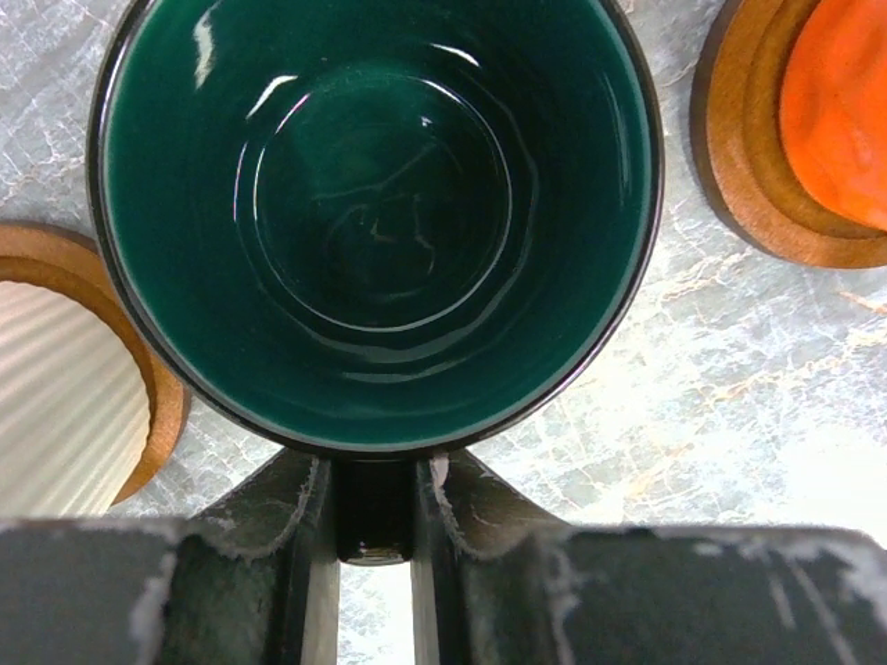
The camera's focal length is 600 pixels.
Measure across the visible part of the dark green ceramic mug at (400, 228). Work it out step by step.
True size ≈ 8.3 cm
Edges: (97, 228), (654, 228)
Size in the image = 654 - 97 = 557 px
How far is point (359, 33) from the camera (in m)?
0.115
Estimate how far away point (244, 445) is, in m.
0.227
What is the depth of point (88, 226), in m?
0.201
